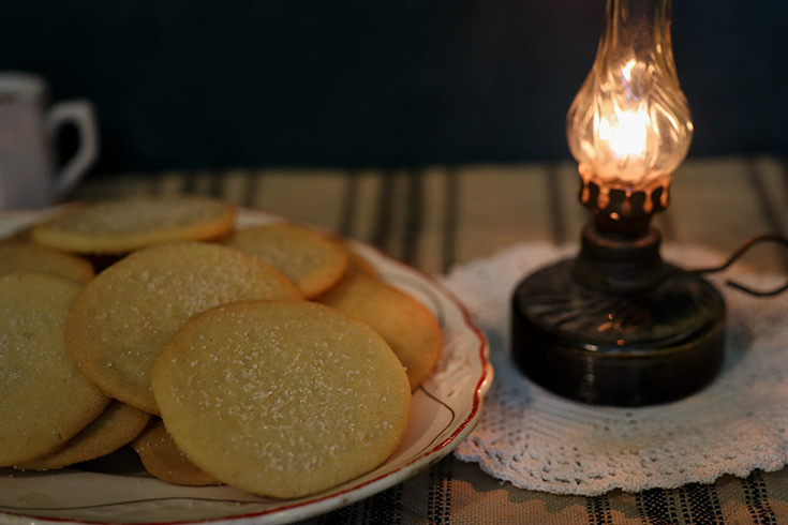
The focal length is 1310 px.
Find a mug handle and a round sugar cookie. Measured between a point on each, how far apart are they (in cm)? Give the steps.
Mug handle: pixel (86, 140), depth ≈ 65.4 cm
Round sugar cookie: pixel (281, 395), depth ≈ 40.7 cm
Gap in the image plane ≈ 15.7 cm
Depth gap = 65.4 - 40.7 = 24.7 cm
Total distance = √(gap in the image plane² + depth gap²) = √(15.7² + 24.7²) = 29.3 cm
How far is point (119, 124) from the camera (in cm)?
69.9
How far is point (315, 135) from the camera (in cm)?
69.9
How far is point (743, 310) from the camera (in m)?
0.517
